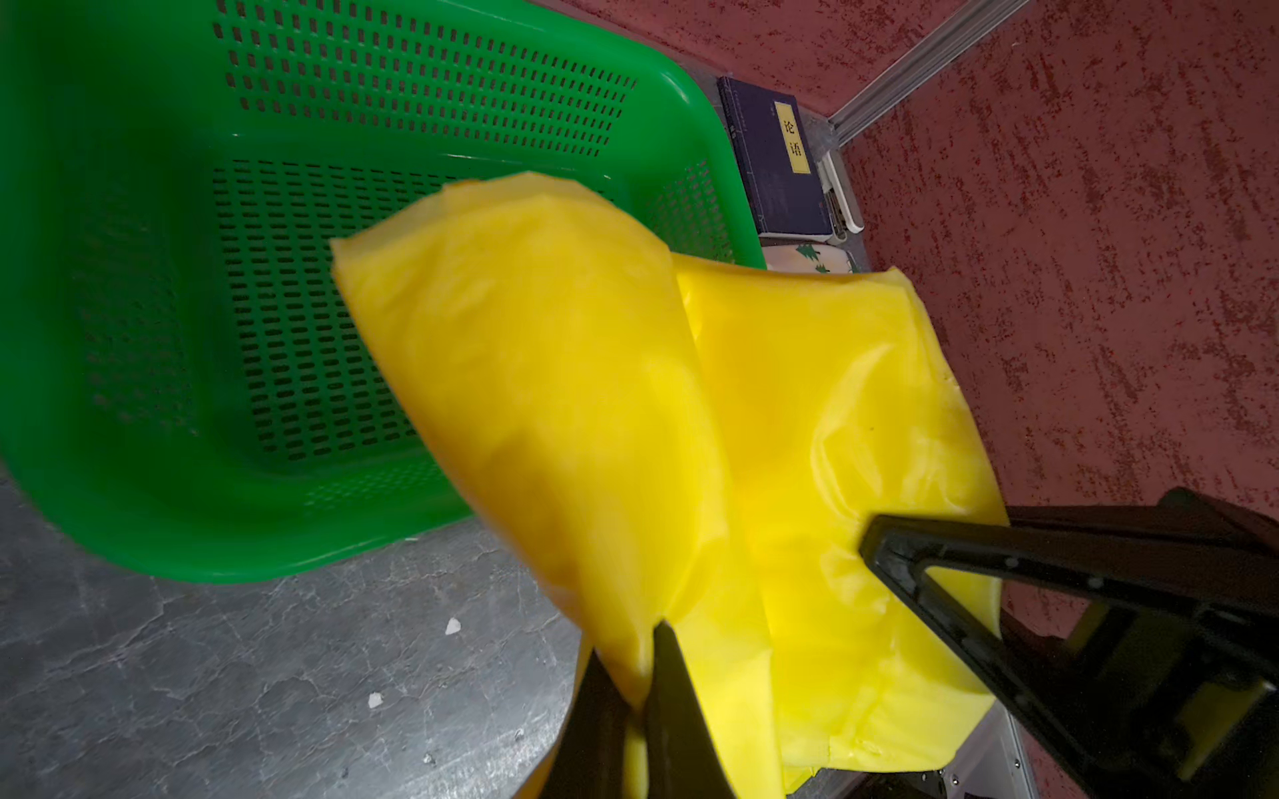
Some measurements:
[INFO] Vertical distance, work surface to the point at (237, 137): 0 centimetres
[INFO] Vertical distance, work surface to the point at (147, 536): 10 centimetres
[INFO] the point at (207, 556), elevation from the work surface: 10 centimetres
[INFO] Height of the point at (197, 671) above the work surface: 0 centimetres
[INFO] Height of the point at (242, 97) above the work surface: 2 centimetres
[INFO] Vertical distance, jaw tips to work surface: 22 centimetres
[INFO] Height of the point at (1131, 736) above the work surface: 26 centimetres
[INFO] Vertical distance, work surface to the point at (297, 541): 10 centimetres
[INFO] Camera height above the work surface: 31 centimetres
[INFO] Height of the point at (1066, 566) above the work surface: 26 centimetres
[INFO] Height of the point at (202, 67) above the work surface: 4 centimetres
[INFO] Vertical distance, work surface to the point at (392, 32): 7 centimetres
